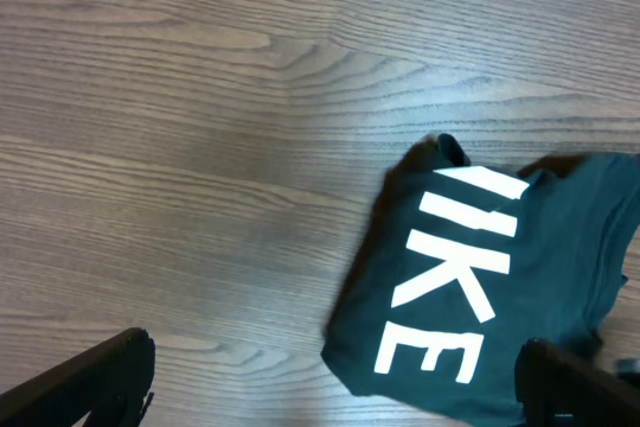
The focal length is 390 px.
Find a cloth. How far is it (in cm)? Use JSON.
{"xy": [485, 272], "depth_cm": 30.1}
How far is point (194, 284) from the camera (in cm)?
36.1
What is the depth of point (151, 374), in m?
0.10
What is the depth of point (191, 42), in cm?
31.7
